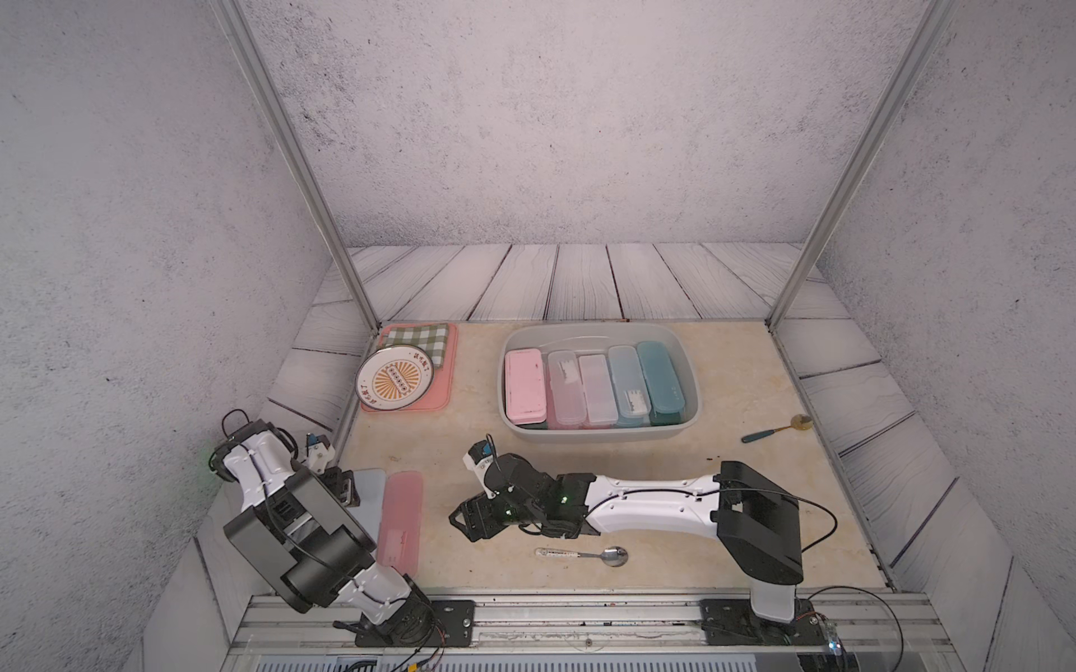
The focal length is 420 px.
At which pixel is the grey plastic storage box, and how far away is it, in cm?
(586, 340), 114.0 cm
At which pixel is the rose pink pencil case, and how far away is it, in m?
(400, 531), 0.836 m
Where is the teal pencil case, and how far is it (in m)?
(665, 401), 1.011 m
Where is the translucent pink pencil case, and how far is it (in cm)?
(602, 409), 99.3 cm
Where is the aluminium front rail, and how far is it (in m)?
(854, 625), 0.753 m
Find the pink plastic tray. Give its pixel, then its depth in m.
(440, 396), 1.065 m
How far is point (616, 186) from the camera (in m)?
0.964
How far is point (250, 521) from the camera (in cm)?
42.8
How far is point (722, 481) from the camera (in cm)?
48.5
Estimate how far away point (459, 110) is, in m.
0.845
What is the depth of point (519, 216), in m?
1.025
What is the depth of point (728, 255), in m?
1.106
